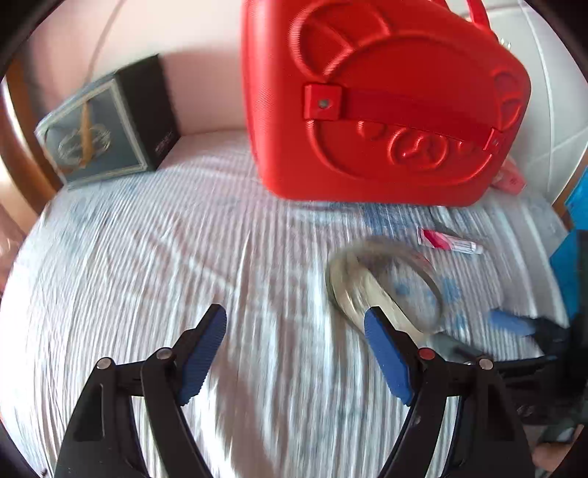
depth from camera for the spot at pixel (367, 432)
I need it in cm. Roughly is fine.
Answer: 11
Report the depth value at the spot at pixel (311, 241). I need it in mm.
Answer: 205
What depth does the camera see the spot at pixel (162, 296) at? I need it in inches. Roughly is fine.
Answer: 7
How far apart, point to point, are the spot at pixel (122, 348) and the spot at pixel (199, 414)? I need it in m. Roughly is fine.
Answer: 0.09
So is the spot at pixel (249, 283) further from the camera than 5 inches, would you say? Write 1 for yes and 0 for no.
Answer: 1
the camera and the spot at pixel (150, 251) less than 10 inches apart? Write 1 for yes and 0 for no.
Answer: 1
